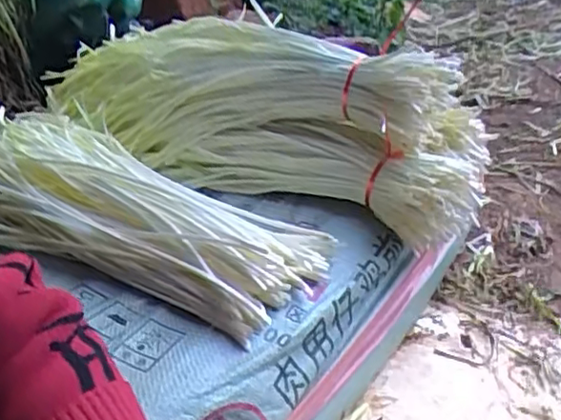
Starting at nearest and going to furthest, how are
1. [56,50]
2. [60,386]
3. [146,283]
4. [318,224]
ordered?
1. [60,386]
2. [146,283]
3. [318,224]
4. [56,50]

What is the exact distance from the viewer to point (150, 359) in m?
0.497

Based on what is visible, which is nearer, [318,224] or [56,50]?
[318,224]

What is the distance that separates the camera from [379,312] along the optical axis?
636 millimetres

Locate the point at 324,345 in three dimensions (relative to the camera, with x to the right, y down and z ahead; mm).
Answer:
(39, 120, 569)

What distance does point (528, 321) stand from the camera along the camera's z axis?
73.8 centimetres

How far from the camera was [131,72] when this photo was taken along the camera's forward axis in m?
0.746

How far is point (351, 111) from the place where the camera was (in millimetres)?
682

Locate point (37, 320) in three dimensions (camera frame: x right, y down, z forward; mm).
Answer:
(-122, 56, 326)

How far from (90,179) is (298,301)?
0.766 feet

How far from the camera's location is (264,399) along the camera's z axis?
1.665ft

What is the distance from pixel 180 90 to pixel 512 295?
466 millimetres

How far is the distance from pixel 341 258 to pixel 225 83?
251 mm

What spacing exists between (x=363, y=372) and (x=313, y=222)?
0.157 m

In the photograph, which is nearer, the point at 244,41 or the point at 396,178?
the point at 396,178

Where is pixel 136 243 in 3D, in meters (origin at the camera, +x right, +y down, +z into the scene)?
(-0.127, 0.030, 0.571)

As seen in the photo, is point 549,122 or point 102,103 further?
point 549,122

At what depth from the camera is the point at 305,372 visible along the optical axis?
546mm

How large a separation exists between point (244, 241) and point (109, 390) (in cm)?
22.0

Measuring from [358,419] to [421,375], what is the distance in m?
0.097

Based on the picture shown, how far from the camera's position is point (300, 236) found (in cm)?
58.3

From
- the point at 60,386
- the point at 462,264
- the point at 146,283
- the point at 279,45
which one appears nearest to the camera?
the point at 60,386

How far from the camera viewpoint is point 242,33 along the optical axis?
0.748 metres
